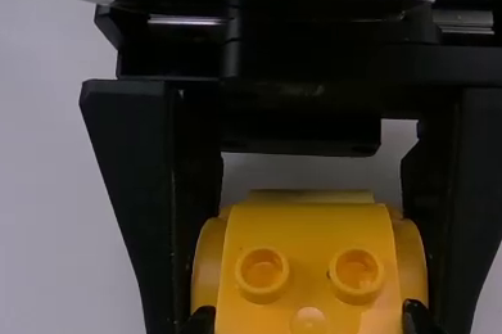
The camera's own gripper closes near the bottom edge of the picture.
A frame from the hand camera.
1. What's the spacing between the jaw tips and the yellow block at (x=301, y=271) in cm?
1.3 centimeters.
